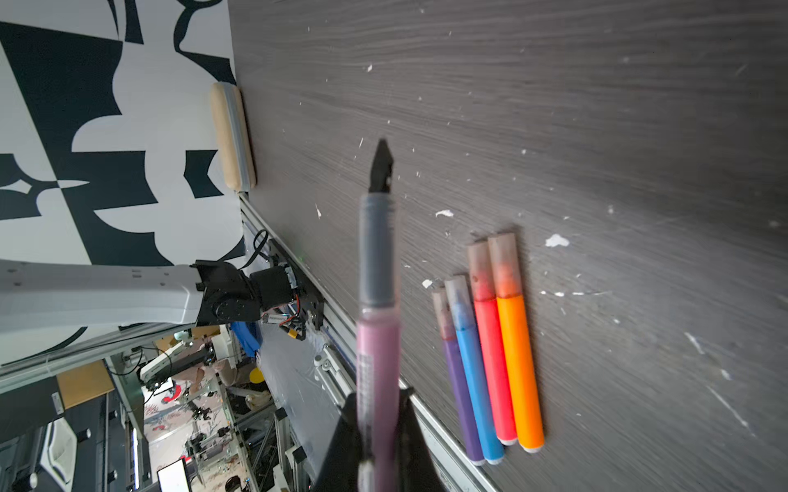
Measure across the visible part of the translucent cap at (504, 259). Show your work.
True size: about 3.6 cm
Edges: (501, 234), (509, 297)
Size in the image = sqrt((509 - 501)^2 + (297 - 234)^2) = 64 px
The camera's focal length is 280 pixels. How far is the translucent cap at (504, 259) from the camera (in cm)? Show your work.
Depth = focal length * true size / size in the image = 280 * 3.6 / 64 = 15.8 cm
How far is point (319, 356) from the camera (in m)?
0.40
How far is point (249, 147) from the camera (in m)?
0.53
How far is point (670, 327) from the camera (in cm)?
12.2
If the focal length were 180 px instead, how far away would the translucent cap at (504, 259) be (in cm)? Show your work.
Depth = focal length * true size / size in the image = 180 * 3.6 / 64 = 10.1 cm
